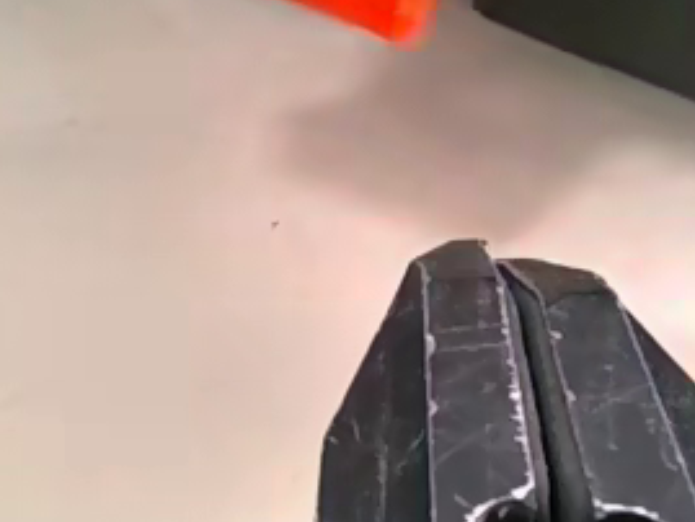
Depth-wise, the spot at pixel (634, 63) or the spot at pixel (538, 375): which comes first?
spot at pixel (538, 375)

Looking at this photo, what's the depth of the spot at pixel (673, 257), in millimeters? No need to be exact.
134

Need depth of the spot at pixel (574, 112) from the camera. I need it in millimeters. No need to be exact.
138

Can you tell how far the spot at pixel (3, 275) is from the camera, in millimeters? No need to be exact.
125

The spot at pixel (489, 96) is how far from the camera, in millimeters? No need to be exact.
137

